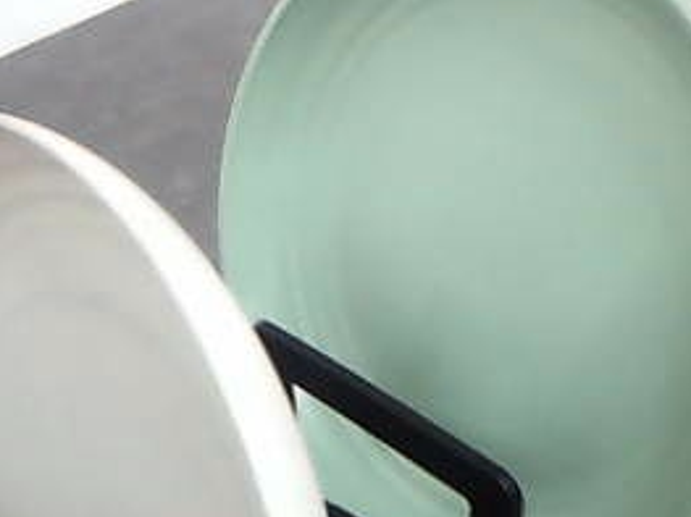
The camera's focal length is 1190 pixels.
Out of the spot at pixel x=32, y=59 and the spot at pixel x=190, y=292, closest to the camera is the spot at pixel x=190, y=292.
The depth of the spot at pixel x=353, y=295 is 0.399 m.
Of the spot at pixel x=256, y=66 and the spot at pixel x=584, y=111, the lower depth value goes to the spot at pixel x=584, y=111.
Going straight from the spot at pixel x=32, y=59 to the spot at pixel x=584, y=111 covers 0.437 m.
